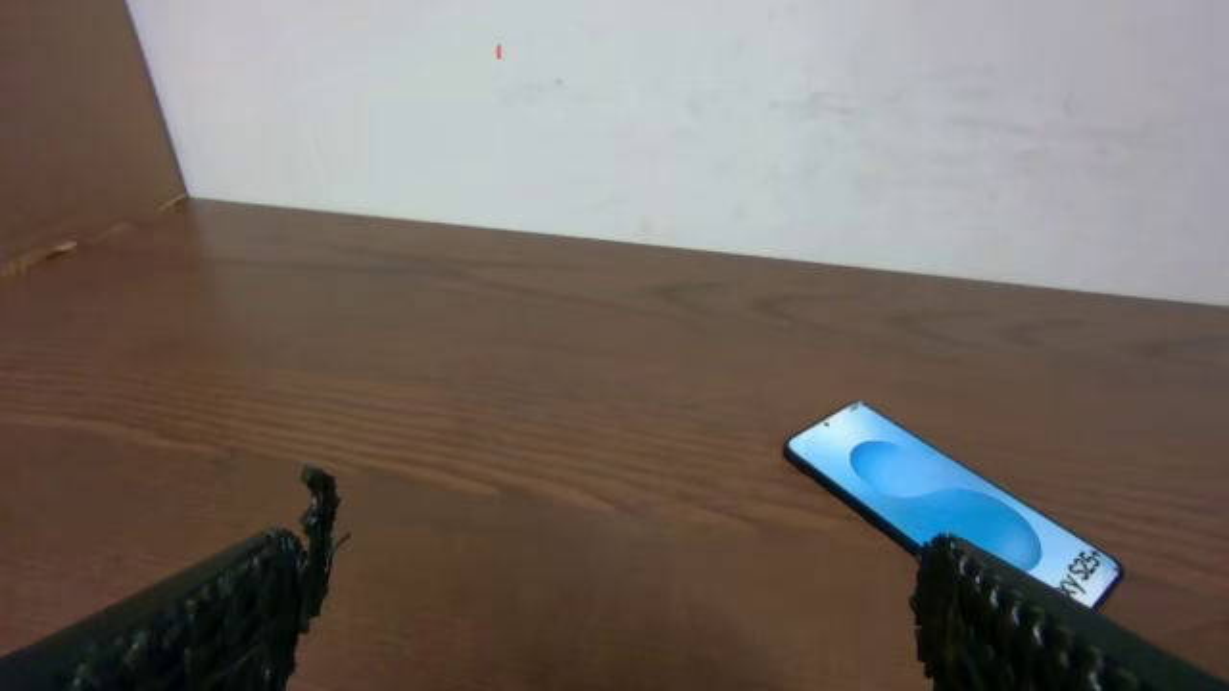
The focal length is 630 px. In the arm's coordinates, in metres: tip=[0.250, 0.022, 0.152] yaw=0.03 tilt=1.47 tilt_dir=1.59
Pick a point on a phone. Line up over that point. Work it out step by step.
Phone: at (918, 496)
Going straight down, the gripper lands: below the picture
Gap right in the picture ≈ 0.171 m
Gap up in the picture ≈ 0.178 m
Picture right, in the arm's axes = (cos(yaw), sin(yaw)) = (cos(0.03), sin(0.03)) = (1.000, 0.030)
Picture up, in the arm's axes = (-sin(yaw), cos(yaw)) = (-0.030, 1.000)
Move = gap right × picture right + gap up × picture up = 0.171 × (1.000, 0.030) + 0.178 × (-0.030, 1.000) = (0.166, 0.183) m
Target = tip + move = (0.250, 0.022) + (0.166, 0.183) = (0.416, 0.205) m
Distance to move = √(0.166² + 0.183²) = 0.247 m
Lined up before the move (within 0.02 m)? 0.247 ≥ 0.02, so no
